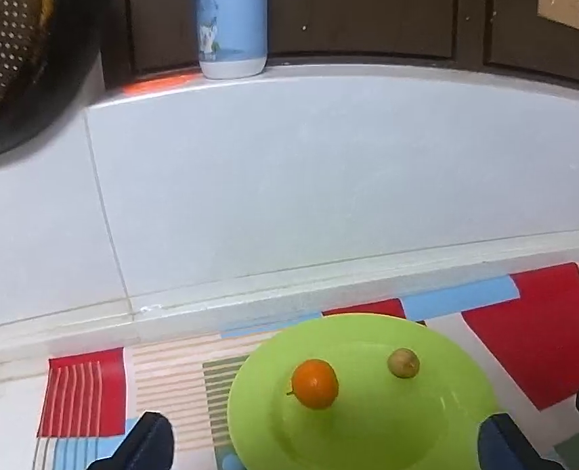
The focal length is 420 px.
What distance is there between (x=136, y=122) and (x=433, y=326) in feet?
1.131

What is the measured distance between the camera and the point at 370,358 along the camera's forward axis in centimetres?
36.2

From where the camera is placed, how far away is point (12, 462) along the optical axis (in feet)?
0.885

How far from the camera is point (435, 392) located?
1.049ft

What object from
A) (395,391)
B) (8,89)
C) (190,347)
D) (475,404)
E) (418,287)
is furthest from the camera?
(418,287)

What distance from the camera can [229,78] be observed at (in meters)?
0.333

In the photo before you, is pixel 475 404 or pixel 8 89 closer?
pixel 8 89

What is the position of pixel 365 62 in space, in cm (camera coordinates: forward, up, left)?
(39.4, 17.8, -7.3)

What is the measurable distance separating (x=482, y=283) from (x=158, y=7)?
0.456 m

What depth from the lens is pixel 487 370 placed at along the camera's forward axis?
345 mm

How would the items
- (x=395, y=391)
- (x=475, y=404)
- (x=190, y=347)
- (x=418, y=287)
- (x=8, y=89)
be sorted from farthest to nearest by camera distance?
(x=418, y=287) > (x=190, y=347) > (x=395, y=391) > (x=475, y=404) > (x=8, y=89)

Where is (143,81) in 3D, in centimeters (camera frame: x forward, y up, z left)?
(34.9, 14.4, 13.4)

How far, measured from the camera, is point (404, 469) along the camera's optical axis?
0.258 meters

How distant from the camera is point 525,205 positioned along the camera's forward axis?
443 mm

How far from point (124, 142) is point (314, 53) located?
200 mm

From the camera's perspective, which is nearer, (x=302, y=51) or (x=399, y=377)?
(x=399, y=377)

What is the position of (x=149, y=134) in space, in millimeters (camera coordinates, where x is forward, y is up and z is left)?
(323, 85, 114)

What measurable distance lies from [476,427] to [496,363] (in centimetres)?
10.0

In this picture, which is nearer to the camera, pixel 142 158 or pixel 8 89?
pixel 8 89

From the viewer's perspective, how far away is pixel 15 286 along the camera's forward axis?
0.345 m

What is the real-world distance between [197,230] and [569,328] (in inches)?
16.28

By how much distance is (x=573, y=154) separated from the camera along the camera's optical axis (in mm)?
424

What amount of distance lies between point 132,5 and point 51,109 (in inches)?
5.14
